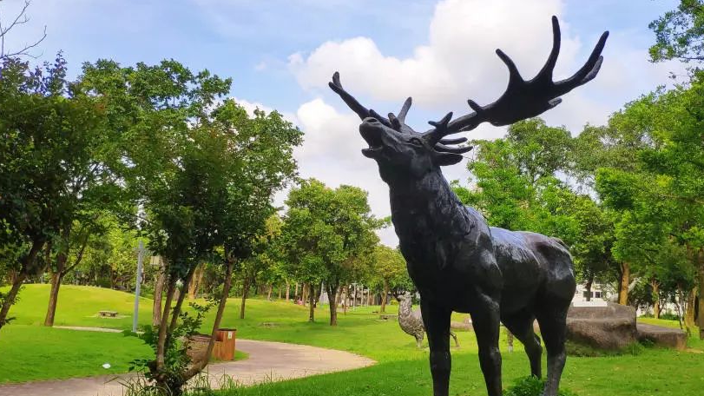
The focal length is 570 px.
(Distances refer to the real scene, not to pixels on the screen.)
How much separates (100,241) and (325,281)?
54.6 feet

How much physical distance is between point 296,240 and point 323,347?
1102 centimetres

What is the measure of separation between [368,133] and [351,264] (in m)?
29.2

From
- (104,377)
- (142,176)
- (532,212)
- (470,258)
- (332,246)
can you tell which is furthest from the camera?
(332,246)

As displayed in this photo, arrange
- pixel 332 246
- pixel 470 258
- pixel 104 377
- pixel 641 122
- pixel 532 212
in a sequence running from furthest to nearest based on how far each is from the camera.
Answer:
pixel 332 246
pixel 532 212
pixel 641 122
pixel 104 377
pixel 470 258

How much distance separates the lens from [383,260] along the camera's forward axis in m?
47.4

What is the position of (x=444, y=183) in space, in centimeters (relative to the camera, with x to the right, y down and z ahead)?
(78, -12, 478)

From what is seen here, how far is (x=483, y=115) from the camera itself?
5.08 metres

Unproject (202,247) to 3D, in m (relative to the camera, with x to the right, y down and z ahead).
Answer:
(-2.24, 0.76, 8.74)

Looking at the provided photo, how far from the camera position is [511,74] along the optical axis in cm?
487

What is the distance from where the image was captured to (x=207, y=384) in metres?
8.76

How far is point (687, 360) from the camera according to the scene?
12.0 meters

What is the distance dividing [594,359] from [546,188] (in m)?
12.6

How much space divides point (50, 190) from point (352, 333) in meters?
24.3

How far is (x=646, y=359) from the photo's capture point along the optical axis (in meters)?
12.4

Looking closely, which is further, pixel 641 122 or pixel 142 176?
pixel 641 122

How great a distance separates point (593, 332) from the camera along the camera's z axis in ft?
45.3

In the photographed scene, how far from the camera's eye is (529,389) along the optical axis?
613 cm

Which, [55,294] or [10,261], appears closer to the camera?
[10,261]

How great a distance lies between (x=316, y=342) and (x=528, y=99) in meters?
20.8

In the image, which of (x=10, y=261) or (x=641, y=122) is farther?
(x=641, y=122)

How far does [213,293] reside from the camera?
1106 cm

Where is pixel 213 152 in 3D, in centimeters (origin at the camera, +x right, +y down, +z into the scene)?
(-200, -66, 848)
